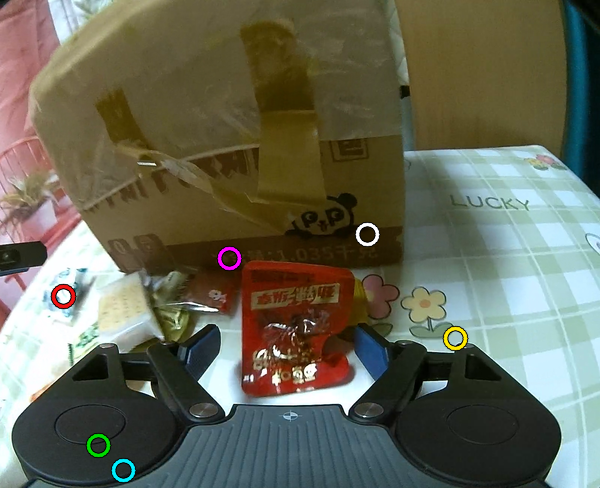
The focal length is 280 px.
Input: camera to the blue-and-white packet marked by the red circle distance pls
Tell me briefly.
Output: Looks like 24.3 centimeters.
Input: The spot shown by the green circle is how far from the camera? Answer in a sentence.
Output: Its depth is about 3.7 centimeters.
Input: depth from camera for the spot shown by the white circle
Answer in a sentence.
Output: I'd estimate 18.3 centimeters.
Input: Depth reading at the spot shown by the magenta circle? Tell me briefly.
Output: About 22.5 centimeters from the camera.
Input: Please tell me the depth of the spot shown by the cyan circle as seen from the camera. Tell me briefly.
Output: Close to 3.4 centimeters.
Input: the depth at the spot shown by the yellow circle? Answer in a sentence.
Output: I'd estimate 14.4 centimeters.
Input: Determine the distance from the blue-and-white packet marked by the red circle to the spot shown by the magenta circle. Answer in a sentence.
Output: It's about 21.3 centimeters.
